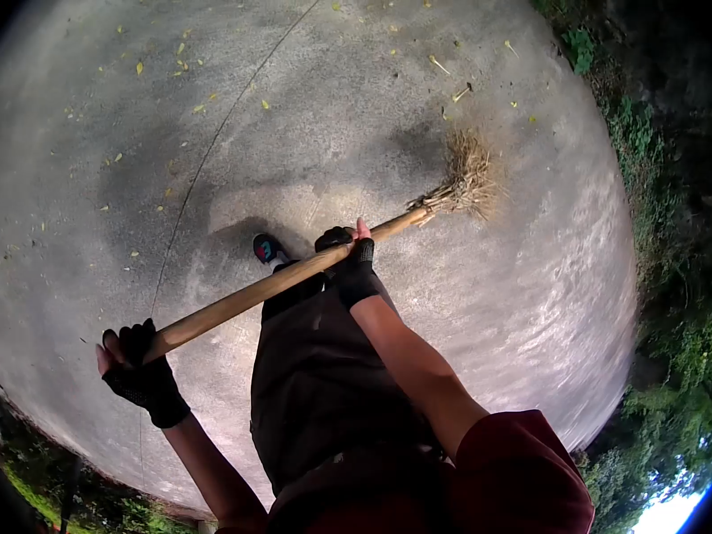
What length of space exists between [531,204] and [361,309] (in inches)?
60.61

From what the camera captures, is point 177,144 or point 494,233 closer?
point 177,144

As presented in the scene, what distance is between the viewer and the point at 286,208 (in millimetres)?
1084

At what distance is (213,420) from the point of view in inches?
52.90

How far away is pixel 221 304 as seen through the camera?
0.332 m

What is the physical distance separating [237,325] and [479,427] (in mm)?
1200

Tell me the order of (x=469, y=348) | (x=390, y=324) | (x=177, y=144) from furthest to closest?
(x=469, y=348), (x=177, y=144), (x=390, y=324)

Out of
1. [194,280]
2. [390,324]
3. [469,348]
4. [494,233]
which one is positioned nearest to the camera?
[390,324]

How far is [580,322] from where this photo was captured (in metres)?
2.268

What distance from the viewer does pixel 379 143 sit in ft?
3.556

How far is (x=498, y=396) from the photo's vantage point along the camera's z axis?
2.194m

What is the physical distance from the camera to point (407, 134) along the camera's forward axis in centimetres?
109.9

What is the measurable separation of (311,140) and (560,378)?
12.517 ft

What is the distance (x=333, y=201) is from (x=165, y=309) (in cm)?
94.5

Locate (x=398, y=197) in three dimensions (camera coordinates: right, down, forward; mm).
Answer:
(191, -310, 1186)

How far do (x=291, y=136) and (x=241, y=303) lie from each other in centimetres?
85.8

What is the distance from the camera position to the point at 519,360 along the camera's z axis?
2010 mm

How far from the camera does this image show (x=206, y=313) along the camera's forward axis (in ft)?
1.042

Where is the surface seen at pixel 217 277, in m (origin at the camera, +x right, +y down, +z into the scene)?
(-0.613, 0.048, 1.106)

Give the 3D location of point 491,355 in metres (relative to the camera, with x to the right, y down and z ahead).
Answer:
(1.039, 0.686, 1.850)

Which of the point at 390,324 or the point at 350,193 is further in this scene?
the point at 350,193

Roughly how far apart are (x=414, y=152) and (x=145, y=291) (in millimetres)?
1407

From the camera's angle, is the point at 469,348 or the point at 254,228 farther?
the point at 469,348
